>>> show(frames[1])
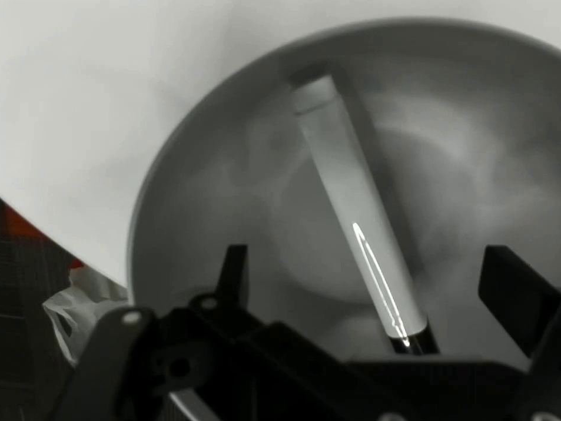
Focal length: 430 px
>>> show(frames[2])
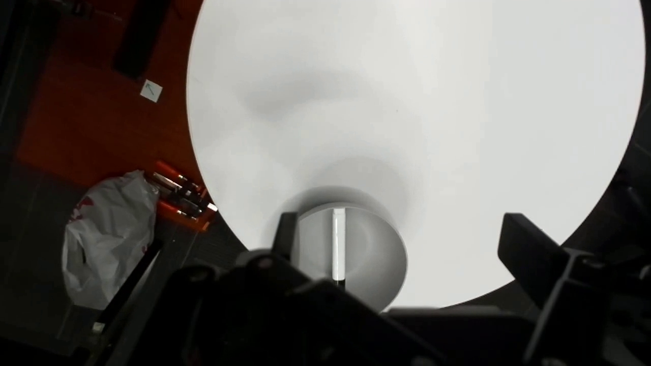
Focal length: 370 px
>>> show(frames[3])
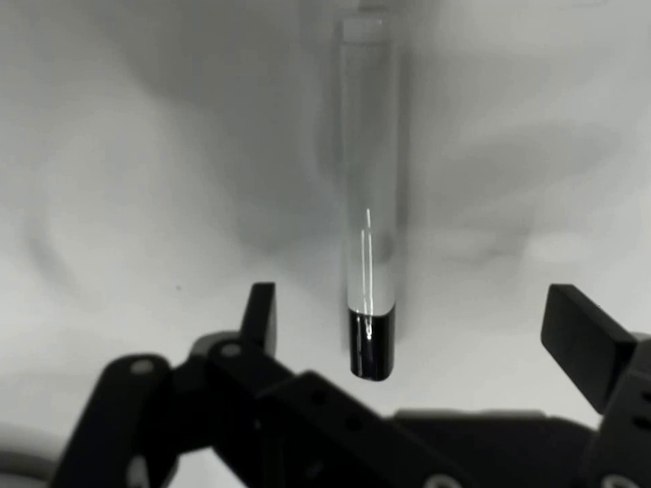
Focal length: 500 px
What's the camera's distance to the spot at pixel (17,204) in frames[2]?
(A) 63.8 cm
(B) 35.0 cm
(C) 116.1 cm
C
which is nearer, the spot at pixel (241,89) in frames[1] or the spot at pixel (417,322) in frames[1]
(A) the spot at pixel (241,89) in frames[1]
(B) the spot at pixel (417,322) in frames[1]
A
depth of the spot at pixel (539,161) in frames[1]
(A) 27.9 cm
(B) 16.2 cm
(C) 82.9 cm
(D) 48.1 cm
B
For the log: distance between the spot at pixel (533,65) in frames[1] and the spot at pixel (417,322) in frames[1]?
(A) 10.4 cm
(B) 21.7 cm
A
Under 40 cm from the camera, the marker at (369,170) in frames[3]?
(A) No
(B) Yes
B
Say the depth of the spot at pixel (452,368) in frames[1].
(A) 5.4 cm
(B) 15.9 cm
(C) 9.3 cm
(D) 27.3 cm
C
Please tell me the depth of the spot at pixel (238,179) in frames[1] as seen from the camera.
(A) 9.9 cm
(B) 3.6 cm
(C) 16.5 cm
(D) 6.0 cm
C
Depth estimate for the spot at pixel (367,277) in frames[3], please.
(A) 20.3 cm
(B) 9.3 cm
A
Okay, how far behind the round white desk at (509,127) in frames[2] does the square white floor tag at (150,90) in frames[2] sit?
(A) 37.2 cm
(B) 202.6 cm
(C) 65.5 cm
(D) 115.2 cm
C
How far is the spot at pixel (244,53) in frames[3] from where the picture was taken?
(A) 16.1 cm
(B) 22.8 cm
A
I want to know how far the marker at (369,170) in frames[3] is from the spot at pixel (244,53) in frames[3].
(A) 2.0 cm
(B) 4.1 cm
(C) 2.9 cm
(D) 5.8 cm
D
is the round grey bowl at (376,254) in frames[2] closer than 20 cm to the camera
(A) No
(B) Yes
A
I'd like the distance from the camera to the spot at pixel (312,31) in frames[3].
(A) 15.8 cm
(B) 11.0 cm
A
